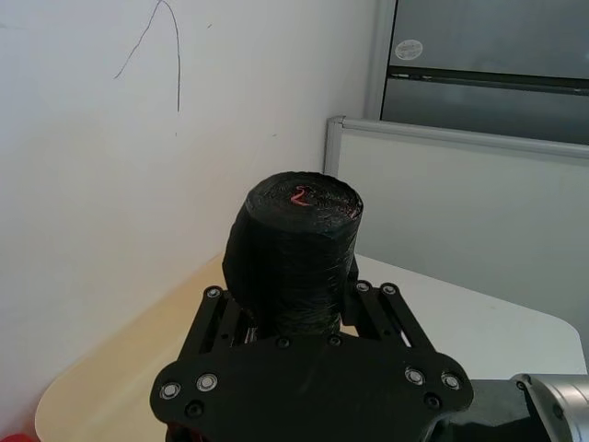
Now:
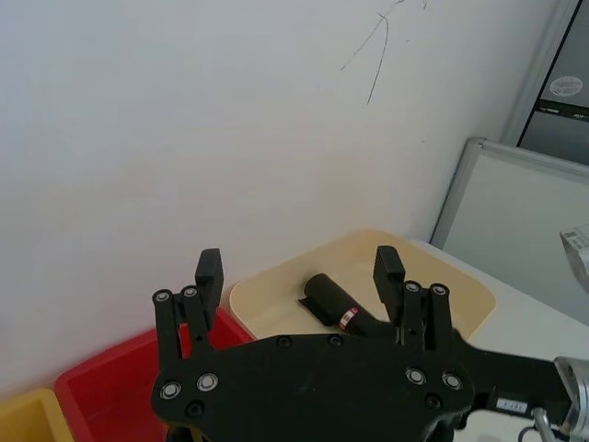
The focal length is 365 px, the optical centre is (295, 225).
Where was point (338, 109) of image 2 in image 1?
[132, 125]
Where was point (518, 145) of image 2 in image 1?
[381, 114]
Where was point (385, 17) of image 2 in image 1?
[163, 1]
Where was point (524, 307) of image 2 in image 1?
[411, 286]
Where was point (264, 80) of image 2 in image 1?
out of view
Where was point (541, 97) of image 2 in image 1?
[390, 63]
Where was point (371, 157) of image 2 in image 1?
[208, 170]
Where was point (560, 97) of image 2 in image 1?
[406, 61]
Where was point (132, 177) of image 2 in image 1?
out of view
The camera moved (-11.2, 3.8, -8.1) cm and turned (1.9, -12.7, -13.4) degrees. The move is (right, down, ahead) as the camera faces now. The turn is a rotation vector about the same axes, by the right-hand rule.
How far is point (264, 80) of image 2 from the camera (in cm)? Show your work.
In image 1: out of view, so can't triangulate
Depth ≈ 37.7 cm
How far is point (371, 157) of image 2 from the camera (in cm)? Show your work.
In image 1: (208, 170)
Lens distortion: small
Without the rotation = (208, 170) rotated by (-1.9, 12.7, 13.4) degrees = (303, 175)
Disparity in x = 303 - 371 = -68 px
Pixels from centre = 303 - 295 = 8 px
Depth = (focal length × move right - pixels from centre × move ahead) / disparity = (365 × (-11.2) - 8 × (-8.1)) / (-68) = (-4088 - (-64.8)) / (-68) = -4023.2 / (-68) = 59.2 cm
